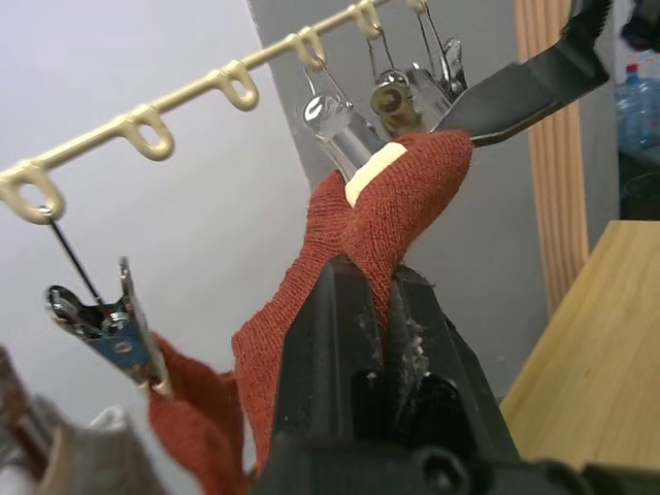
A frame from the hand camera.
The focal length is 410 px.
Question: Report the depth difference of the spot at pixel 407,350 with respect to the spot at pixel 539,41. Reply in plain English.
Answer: My estimate is -28.8 cm.

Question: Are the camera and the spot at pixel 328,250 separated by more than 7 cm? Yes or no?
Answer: Yes

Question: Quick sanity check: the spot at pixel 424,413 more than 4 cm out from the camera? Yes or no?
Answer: Yes

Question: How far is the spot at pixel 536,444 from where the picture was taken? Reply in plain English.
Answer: Roughly 29.9 cm.

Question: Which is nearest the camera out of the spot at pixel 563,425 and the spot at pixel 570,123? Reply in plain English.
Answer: The closer one is the spot at pixel 563,425.

